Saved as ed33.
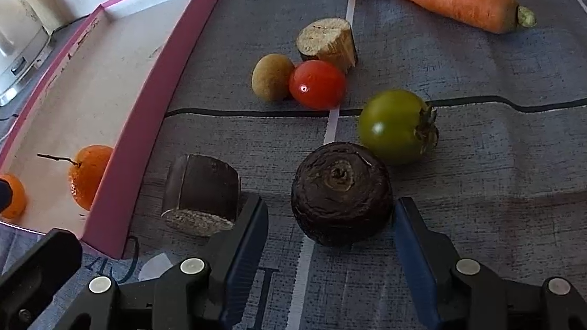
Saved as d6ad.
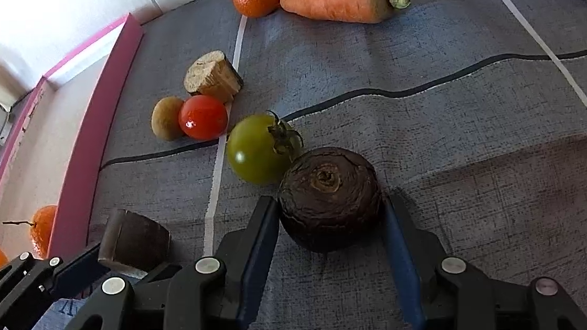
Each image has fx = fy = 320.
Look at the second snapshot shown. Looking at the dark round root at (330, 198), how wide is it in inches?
1.5
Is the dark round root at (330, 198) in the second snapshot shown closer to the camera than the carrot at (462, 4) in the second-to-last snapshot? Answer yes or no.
yes
